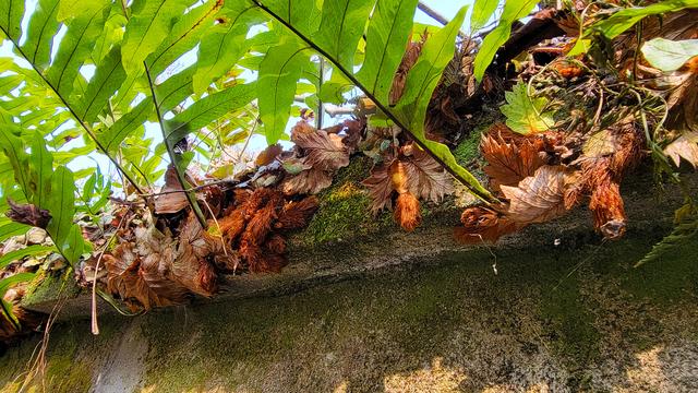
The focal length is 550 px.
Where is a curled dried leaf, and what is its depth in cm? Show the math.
Location: (537, 197)
Edge pixels: (508, 217), (564, 176)
Span in the image = √((564 − 508)² + (217 − 176)²) = 69 px
Real span ≈ 13.0 cm
Depth = focal length × real span / span in the image = 550 × 13.0 / 69 = 103.6 cm
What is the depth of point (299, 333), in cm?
143.1
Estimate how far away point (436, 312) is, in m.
1.252
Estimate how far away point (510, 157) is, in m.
1.080
